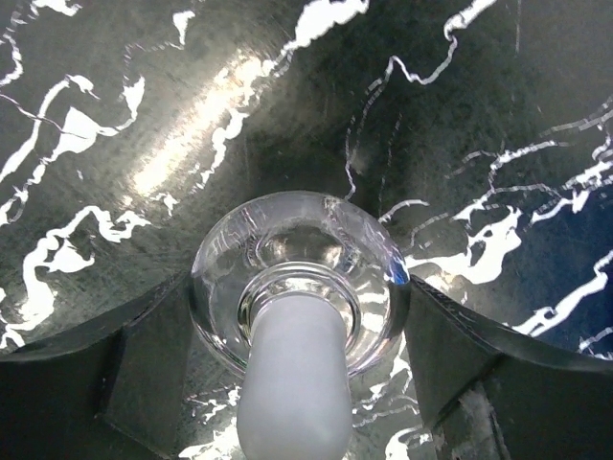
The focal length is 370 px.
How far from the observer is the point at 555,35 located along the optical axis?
141 millimetres

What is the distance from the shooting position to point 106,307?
187 millimetres

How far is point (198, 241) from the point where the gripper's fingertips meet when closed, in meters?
0.057

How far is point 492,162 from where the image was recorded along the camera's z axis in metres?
0.160

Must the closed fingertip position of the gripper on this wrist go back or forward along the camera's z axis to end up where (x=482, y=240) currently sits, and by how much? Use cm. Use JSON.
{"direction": "forward", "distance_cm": 2.4}

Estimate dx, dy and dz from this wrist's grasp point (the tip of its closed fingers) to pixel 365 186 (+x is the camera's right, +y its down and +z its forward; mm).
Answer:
(27, -40, 14)

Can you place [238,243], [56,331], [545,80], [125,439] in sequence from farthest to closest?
1. [56,331]
2. [545,80]
3. [238,243]
4. [125,439]

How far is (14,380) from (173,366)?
0.222 ft

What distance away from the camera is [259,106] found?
151 millimetres

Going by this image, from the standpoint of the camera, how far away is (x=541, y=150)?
0.518 feet

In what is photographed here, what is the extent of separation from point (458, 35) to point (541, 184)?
0.074m

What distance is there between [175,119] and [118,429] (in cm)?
11.5

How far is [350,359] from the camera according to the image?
0.433 ft

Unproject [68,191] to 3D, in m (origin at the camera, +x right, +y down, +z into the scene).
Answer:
(-0.106, -0.019, 0.164)

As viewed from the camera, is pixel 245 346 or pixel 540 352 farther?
pixel 245 346

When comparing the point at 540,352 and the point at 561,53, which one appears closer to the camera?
the point at 540,352

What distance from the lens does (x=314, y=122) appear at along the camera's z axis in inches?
6.03

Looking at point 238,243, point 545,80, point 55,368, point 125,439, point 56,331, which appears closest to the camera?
point 55,368

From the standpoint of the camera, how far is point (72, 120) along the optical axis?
152mm

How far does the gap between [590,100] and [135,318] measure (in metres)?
0.184

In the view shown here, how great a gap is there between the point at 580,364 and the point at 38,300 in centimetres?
22.0

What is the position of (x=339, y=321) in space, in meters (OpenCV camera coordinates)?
(0.010, 0.028, 0.118)

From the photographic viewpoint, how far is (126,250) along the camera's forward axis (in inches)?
6.89

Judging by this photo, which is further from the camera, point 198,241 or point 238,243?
point 198,241

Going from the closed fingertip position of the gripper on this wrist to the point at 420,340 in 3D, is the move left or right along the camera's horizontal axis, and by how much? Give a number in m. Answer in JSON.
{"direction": "right", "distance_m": 0.040}

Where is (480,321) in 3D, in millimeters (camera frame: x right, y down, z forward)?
(45, 23, 96)

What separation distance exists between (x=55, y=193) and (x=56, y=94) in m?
0.043
